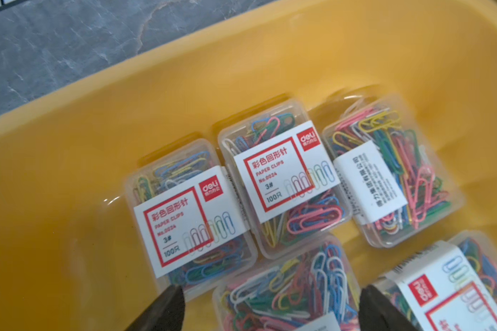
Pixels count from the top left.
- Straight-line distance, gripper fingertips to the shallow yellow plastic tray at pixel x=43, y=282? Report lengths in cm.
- About 11.3cm straight-line.
